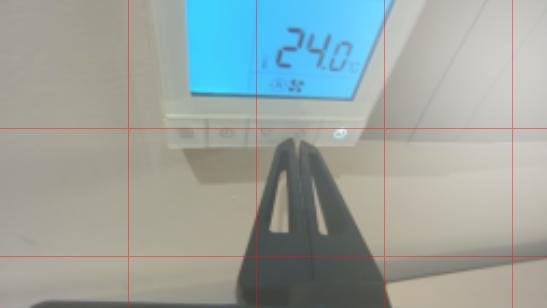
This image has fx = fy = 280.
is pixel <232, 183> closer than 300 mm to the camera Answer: Yes.
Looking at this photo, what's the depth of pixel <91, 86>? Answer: 108 mm.
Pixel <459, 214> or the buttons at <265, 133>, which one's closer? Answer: The buttons at <265, 133>.
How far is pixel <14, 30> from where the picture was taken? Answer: 91 mm.
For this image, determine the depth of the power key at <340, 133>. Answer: 129 mm.
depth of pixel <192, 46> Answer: 91 mm.
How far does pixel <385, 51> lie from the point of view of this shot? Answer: 106 mm.
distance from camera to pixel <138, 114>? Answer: 121 mm.
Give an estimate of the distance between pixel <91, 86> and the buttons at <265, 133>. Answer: 71 mm.
